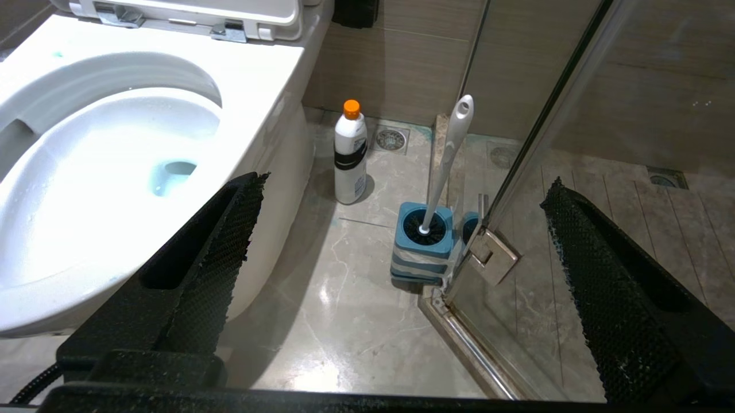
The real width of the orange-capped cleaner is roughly 7.4 cm.
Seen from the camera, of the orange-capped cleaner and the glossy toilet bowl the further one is the orange-capped cleaner.
